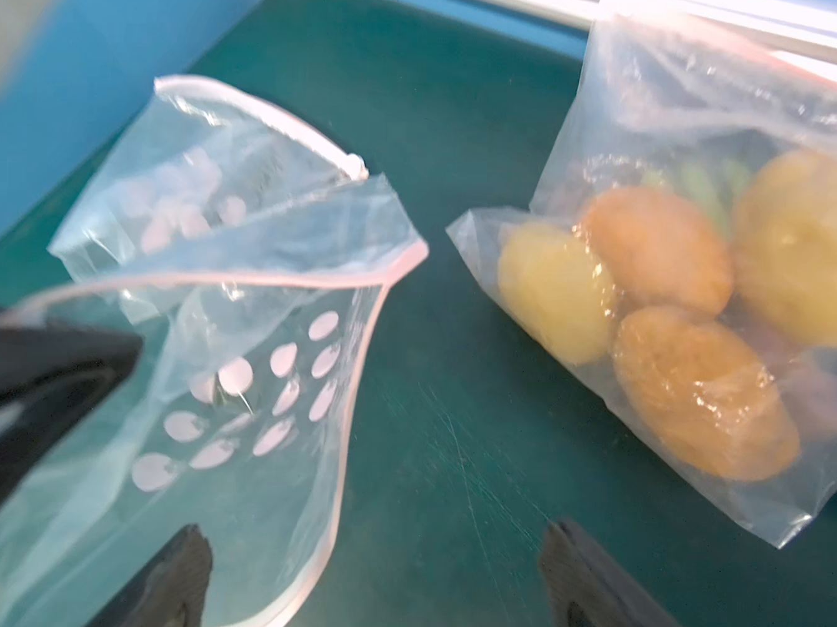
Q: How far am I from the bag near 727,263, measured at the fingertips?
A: I'd put it at 0.233 m.
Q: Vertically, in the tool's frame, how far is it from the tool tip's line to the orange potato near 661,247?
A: You need 0.019 m up.
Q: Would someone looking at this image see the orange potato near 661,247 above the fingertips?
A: Yes.
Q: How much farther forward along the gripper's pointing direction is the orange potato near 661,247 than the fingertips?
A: 0.155 m forward.
